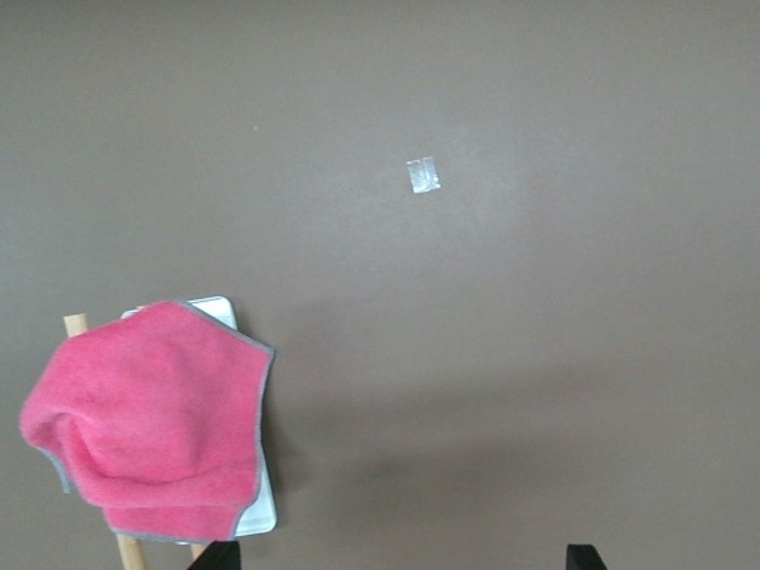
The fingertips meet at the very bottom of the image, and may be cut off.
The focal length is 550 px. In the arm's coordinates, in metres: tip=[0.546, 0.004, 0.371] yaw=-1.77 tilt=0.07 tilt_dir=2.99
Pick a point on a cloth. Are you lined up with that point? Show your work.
Cloth: pixel (142, 410)
Going straight down, the gripper lands at: (429, 351)
Offset right in the image ≈ -0.215 m
Offset up in the image ≈ -0.020 m
Image right, in the arm's axes = (cos(yaw), sin(yaw)) = (cos(-1.77), sin(-1.77)) = (-0.198, -0.980)
Image up, in the arm's axes = (-sin(yaw), cos(yaw)) = (0.980, -0.198)
Move = offset right × image right + offset up × image up = -0.215 × (-0.198, -0.980) + (-0.020) × (0.980, -0.198) = (0.023, 0.215) m
New position = tip + move = (0.546, 0.004) + (0.023, 0.215) = (0.569, 0.219) m
Distance to move = √(0.023² + 0.215²) = 0.216 m
Lined up (within 0.02 m)? 0.216 ≥ 0.02, so no
